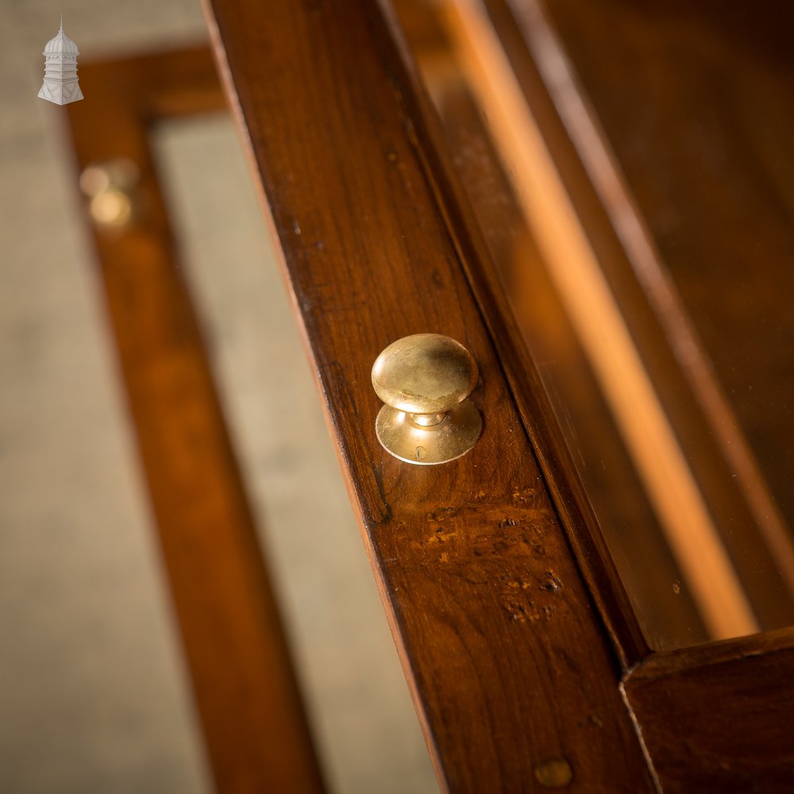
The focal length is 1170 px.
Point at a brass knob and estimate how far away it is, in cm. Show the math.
Pixel: (426, 398)
Edges: (420, 333), (431, 464)
Size in pixels = √((431 - 420)² + (464 - 333)²) = 131 px
True size ≈ 3.1 cm
Depth = focal length × true size / size in pixels = 1170 × 3.1 / 131 = 27.7 cm
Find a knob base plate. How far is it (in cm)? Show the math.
Pixel: (429, 436)
Edges: (378, 438), (481, 431)
Size in pixels = √((481 - 378)² + (438 - 431)²) = 103 px
True size ≈ 2.5 cm
Depth = focal length × true size / size in pixels = 1170 × 2.5 / 103 = 28.4 cm
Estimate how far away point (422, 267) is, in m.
0.310
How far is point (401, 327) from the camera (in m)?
0.302
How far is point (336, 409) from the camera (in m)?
0.293
